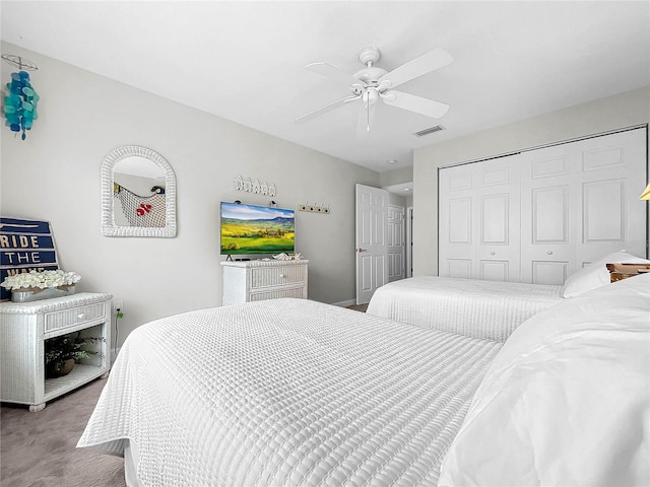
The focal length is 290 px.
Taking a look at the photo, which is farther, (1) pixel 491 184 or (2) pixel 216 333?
(1) pixel 491 184

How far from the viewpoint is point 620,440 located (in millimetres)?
318

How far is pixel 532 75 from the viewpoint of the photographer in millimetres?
2527

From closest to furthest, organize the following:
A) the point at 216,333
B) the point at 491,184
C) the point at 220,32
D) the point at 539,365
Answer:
the point at 539,365 < the point at 216,333 < the point at 220,32 < the point at 491,184

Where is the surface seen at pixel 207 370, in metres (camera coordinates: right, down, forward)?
(-0.35, 0.38, 0.85)

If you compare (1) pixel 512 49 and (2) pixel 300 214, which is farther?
(2) pixel 300 214

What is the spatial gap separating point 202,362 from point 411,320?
183cm

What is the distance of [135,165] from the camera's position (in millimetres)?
2746

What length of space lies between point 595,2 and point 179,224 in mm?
3650

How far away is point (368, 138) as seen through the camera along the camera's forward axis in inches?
156

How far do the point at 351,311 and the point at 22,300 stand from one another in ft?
7.27

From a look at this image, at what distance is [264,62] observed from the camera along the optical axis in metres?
2.34

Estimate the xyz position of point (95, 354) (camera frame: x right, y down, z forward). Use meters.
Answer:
(-1.85, 0.90, 2.34)

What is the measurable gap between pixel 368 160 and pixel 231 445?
4910 millimetres

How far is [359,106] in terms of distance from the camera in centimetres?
305

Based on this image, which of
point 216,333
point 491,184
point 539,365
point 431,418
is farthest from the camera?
point 491,184

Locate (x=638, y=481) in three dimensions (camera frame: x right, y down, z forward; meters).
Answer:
(0.33, 0.25, 0.31)

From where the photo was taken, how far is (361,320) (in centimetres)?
146

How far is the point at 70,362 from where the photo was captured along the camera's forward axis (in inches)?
85.9

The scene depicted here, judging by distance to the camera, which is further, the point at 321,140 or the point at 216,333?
the point at 321,140

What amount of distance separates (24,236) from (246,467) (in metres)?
2.63

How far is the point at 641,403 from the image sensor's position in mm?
318

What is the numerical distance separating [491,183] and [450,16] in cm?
241
